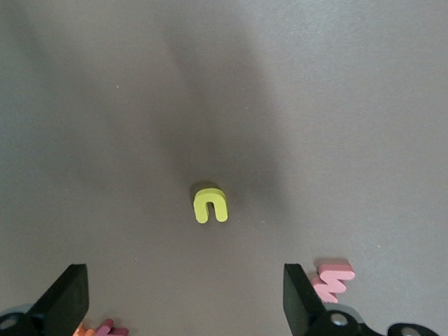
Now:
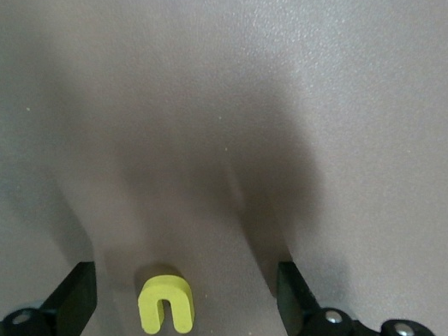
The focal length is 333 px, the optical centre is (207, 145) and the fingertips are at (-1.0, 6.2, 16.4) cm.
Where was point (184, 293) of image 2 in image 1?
[222, 198]
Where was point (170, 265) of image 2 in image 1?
[212, 182]
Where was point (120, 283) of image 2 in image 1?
[180, 195]
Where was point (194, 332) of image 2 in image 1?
[229, 220]
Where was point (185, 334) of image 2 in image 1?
[223, 222]
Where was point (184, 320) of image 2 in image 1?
[222, 214]
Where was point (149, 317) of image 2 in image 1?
[200, 213]
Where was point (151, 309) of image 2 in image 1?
[201, 208]
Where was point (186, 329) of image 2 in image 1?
[224, 219]
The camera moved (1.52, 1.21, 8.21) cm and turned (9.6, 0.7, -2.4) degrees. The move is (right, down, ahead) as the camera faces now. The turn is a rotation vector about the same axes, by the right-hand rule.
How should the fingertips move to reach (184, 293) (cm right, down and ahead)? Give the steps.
In image 1: (222, 198)
Lens distortion: small
Without the rotation = (222, 198) rotated by (-9.6, -0.7, 2.4) degrees = (215, 258)
Parallax in y = 258 - 293 = -35 px
Pixels from centre = 258 - 145 = 113 px
Depth = (focal length * move down - pixels from centre * move ahead) / parallax = (333 * 1.21 - 113 * 8.21) / (-35) = (402.93 - 927.73) / (-35) = -524.8 / (-35) = 15.0 cm
Right of the camera = (x - centre x) * depth / focal length = (184 - 207) * 15.0 / 333 = -1.0 cm
Down from the camera = (y - centre y) * depth / focal length = (293 - 145) * 15.0 / 333 = 6.7 cm
From the fingertips = (right, down, depth) - fingertips = (-1.0, 6.7, 15.0) - (-1.0, 6.2, 16.4) = (0.0, 0.5, -1.4) cm
Between the fingers? yes
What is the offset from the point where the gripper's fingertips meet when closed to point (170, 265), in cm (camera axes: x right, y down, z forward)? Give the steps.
In image 1: (212, 182)
Lens distortion: small
Without the rotation = (212, 182) rotated by (-9.6, -0.7, 2.4) degrees = (205, 240)
Parallax in x = 205 - 170 = 35 px
Pixels from centre = 205 - 207 = -2 px
Depth = (focal length * move right - pixels from centre * move ahead) / parallax = (333 * 1.52 - (-2) * 8.21) / 35 = (506.16 - (-16.42)) / 35 = 522.58 / 35 = 14.9 cm
Right of the camera = (x - centre x) * depth / focal length = (170 - 207) * 14.9 / 333 = -1.7 cm
Down from the camera = (y - centre y) * depth / focal length = (265 - 145) * 14.9 / 333 = 5.4 cm
From the fingertips = (right, down, depth) - fingertips = (-1.7, 5.4, 14.9) - (-1.0, 6.2, 16.4) = (-0.7, -0.8, -1.5) cm
Between the fingers? yes
